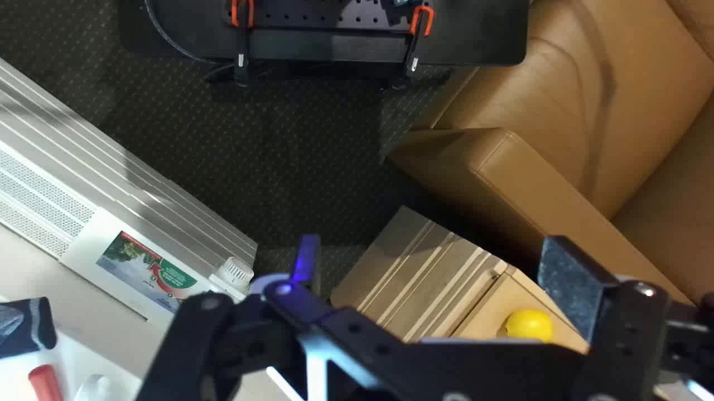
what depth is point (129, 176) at Maybe 94.3 cm.
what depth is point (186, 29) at Maybe 55.0 cm.
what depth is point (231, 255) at Maybe 95.6 cm.
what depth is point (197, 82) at Maybe 129.2 cm.
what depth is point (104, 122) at Maybe 126.7 cm.
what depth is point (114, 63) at Maybe 124.6 cm.
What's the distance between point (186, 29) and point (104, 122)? Estimated: 90.7 cm.
